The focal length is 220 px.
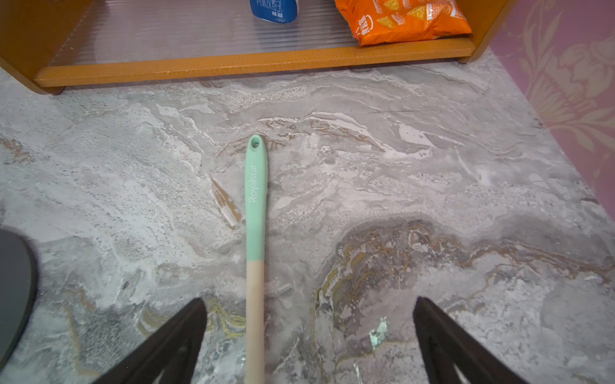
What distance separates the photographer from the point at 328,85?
0.817ft

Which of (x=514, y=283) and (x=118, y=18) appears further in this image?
(x=118, y=18)

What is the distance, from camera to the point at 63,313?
0.487 ft

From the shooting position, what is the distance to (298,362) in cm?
13.6

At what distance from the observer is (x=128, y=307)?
15.0 centimetres

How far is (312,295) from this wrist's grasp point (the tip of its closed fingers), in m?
0.061

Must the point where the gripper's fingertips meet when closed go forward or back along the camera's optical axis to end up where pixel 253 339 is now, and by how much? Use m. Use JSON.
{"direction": "forward", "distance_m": 0.046}

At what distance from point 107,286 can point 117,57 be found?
264 mm

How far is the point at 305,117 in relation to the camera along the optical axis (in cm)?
22.8

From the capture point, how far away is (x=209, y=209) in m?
0.182

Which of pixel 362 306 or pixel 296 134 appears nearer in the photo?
pixel 362 306

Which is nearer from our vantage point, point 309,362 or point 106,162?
point 309,362

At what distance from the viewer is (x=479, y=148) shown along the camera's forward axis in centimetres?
20.9

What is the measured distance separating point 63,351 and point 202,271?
0.091 metres

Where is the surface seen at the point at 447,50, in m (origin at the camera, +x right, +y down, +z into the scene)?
(0.155, -0.143, 0.239)

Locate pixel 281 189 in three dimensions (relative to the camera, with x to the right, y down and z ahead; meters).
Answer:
(-0.023, 0.001, 0.191)

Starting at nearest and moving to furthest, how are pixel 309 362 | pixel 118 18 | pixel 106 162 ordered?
pixel 309 362 → pixel 106 162 → pixel 118 18

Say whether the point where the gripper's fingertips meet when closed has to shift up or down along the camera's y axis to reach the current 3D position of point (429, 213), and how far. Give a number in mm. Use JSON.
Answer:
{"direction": "up", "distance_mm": 31}

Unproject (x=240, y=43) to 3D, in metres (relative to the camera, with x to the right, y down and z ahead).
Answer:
(-0.089, -0.178, 0.283)

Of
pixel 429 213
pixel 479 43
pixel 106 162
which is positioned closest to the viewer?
pixel 429 213

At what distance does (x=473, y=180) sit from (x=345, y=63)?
0.169 m

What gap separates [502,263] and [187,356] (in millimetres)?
208

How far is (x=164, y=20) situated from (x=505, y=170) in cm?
45.6

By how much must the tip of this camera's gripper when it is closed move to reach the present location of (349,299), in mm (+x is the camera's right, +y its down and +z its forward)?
(29, 22, 56)

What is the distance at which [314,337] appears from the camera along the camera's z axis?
0.142 meters

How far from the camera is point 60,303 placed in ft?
0.495

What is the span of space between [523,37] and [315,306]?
17.03 inches
